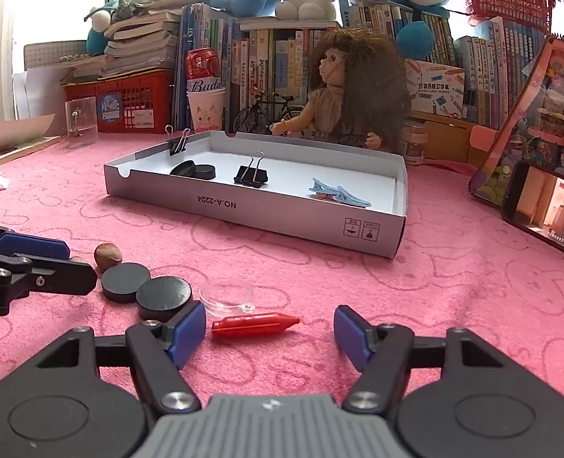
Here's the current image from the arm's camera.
[request] how far away is the red pointed stick at (255,323) from the camera in this shot
Report lengths in centimetres. A rough figure will do. Say it as you would aloud.
[reply] Sixteen centimetres
[request] is the camera less than 100 centimetres away from the point at (129,27)
[reply] Yep
[request] I'd like the distance from the camera to the point at (174,172). Report lengths in centimetres. A rough figure will do. Say it as you would aloud.
[reply] Thirty-five centimetres
[request] Checking: how far is the red pointed stick at (255,323) from the point at (419,162)? Report lengths in centimetres. A rough figure will do. Say it as you would aloud.
[reply] Forty-seven centimetres
